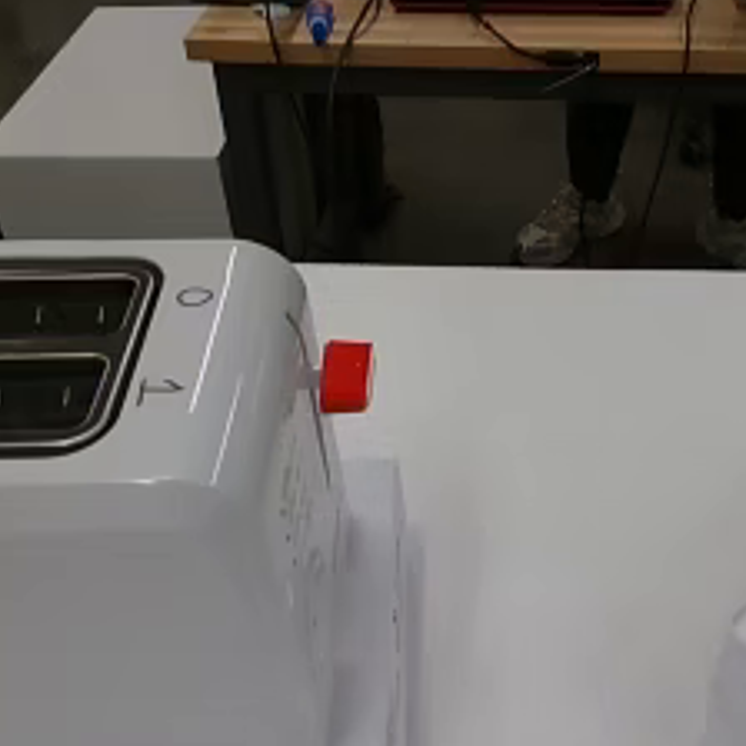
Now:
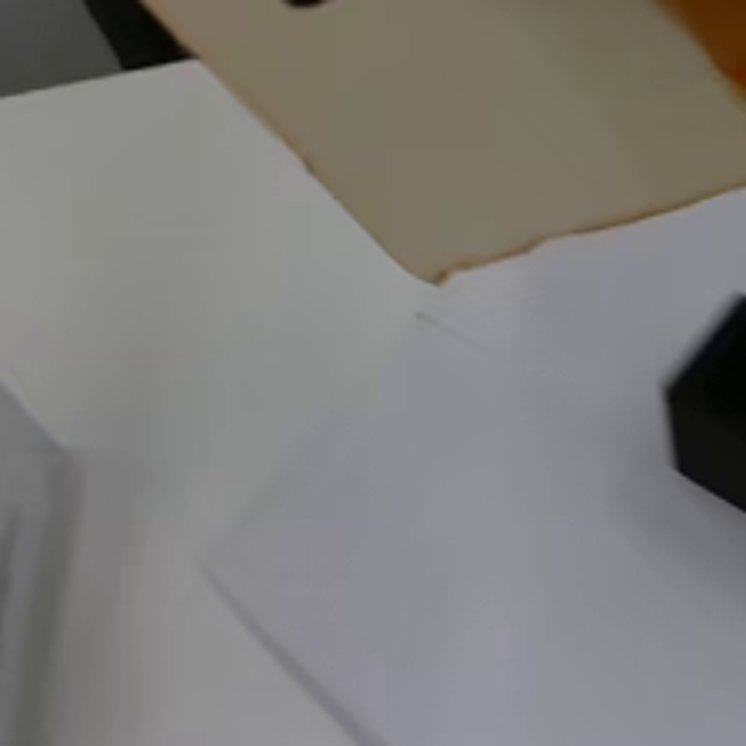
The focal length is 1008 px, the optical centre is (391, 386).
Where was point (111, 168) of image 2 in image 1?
[402, 314]
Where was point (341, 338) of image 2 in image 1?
[608, 464]
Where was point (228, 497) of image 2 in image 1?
[538, 561]
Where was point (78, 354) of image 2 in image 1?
[399, 445]
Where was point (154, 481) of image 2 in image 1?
[478, 542]
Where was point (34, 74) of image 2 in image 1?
[153, 209]
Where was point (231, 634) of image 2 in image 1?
[557, 654]
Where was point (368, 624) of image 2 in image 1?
[661, 659]
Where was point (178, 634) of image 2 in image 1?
[515, 649]
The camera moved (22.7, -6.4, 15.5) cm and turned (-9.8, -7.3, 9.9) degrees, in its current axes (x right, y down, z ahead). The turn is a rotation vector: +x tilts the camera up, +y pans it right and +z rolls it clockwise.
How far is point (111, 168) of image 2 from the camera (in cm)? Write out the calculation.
Same point in image 1: (402, 314)
Lens distortion: small
With the camera's turn undone = (402, 314) rotated by (9.8, 7.3, -9.9) degrees = (505, 124)
Shift in x = 505 - 111 = 394 px
Pixels from centre = 505 - 391 = 114 px
Depth = (focal length * move right - pixels from centre * move ahead) / shift = (1008 * 22.7 - 114 * 15.5) / 394 = (22881.6 - 1767) / 394 = 21114.6 / 394 = 53.6 cm
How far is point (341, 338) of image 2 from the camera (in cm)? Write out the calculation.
Same point in image 1: (608, 464)
Lens distortion: small
With the camera's turn undone = (608, 464) rotated by (9.8, 7.3, -9.9) degrees = (744, 240)
Shift in x = 744 - 341 = 403 px
Pixels from centre = 744 - 391 = 353 px
Depth = (focal length * move right - pixels from centre * move ahead) / shift = (1008 * 22.7 - 353 * 15.5) / 403 = (22881.6 - 5471.5) / 403 = 17410.1 / 403 = 43.2 cm
